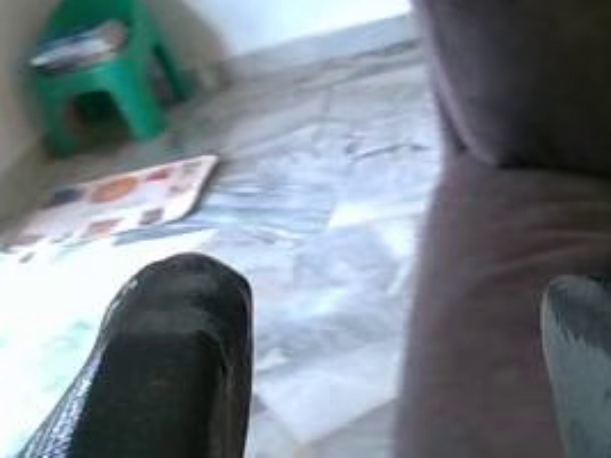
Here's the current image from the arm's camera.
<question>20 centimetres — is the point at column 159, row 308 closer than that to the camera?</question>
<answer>yes</answer>
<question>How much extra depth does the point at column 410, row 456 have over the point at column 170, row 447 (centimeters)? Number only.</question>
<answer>37.1</answer>
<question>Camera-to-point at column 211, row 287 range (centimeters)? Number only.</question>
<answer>8.9</answer>
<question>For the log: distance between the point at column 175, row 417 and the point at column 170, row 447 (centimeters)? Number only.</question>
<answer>0.3</answer>
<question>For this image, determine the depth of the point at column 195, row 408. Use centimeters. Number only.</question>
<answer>6.8</answer>
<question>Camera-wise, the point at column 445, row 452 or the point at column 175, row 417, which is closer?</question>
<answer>point at column 175, row 417</answer>
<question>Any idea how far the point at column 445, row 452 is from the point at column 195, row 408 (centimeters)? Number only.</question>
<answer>37.4</answer>
